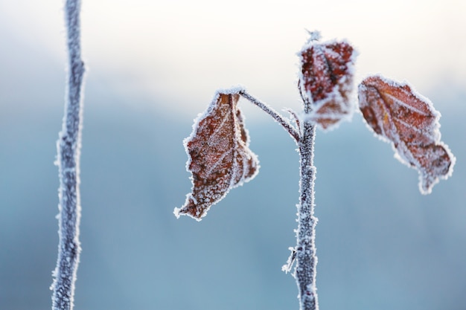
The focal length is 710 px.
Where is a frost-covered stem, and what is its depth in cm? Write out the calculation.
Position in the image: (272, 114)
Endpoints: (240, 91), (298, 136)
Apparent size = √((298 - 240)² + (136 - 91)²) = 73 px
Physical size ≈ 2.5 cm
Distance = focal length · physical size / apparent size = 710 · 2.5 / 73 = 24.3 cm
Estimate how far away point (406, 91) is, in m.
0.245
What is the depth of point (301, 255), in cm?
23.4
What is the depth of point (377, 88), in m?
0.245
